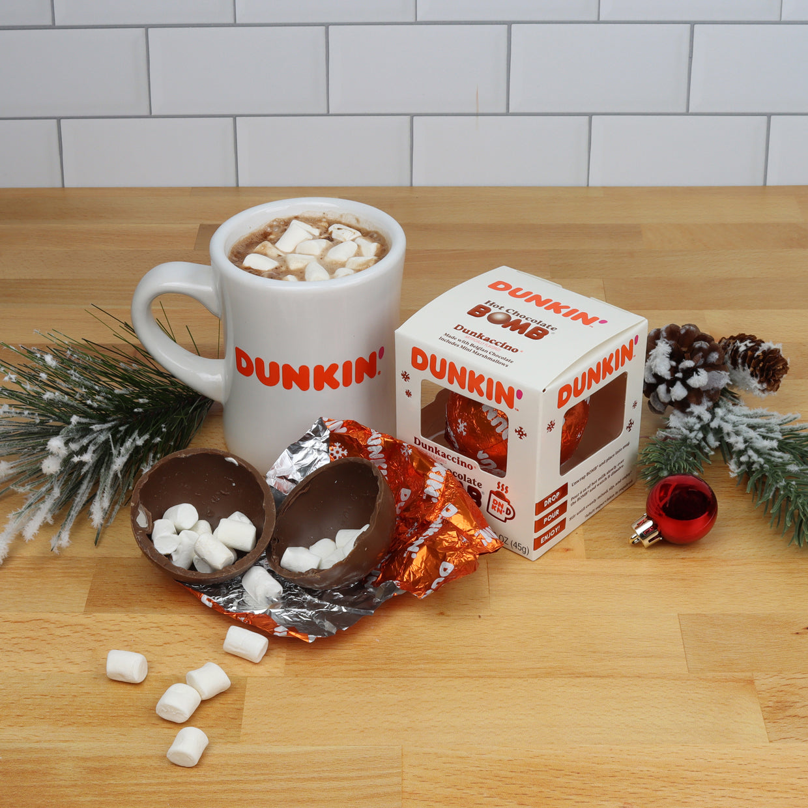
<question>Compute the norm of the vector from the pinecone with snow at 683,369 to the white product box at 529,393.</question>
<answer>~11cm</answer>
<question>What's the distance from my viewpoint to the pinecone with snow at 683,369?</question>
<answer>~70cm</answer>
<question>Width of the hot chocolate in mug please.</question>
<answer>~11cm</answer>
